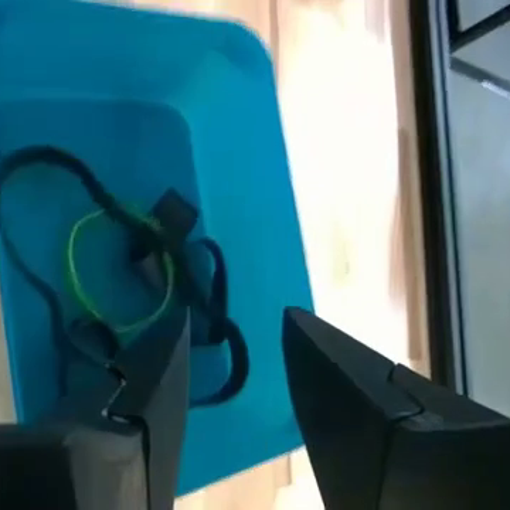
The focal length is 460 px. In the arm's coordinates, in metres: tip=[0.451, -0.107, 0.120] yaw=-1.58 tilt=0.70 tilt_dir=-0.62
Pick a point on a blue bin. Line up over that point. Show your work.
Blue bin: at (138, 87)
Spot straight below the gripper: (108, 337)
Error right in the image ≈ 0.005 m
Error up in the image ≈ 0.125 m
Image right, in the arm's axes = (cos(yaw), sin(yaw)) = (cos(-1.58), sin(-1.58)) = (-0.009, -1.000)
Image up, in the arm's axes = (-sin(yaw), cos(yaw)) = (1.000, -0.009)
Move = error right × image right + error up × image up = 0.005 × (-0.009, -1.000) + 0.125 × (1.000, -0.009) = (0.125, -0.006) m
Goal = tip + move = (0.451, -0.107) + (0.125, -0.006) = (0.576, -0.113) m
Length of the move = √(0.125² + (-0.006)²) = 0.125 m
Lined up before moving (within 0.02 m)? 0.125 ≥ 0.02, so no
